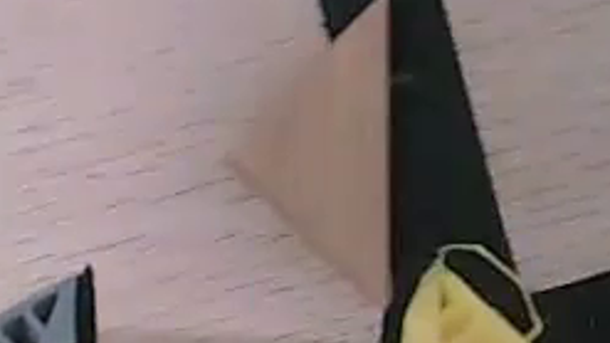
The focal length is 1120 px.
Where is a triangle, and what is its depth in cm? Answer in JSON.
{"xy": [314, 154], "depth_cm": 17.4}
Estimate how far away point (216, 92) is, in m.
0.175
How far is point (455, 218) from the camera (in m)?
0.174
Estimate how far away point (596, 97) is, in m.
0.175
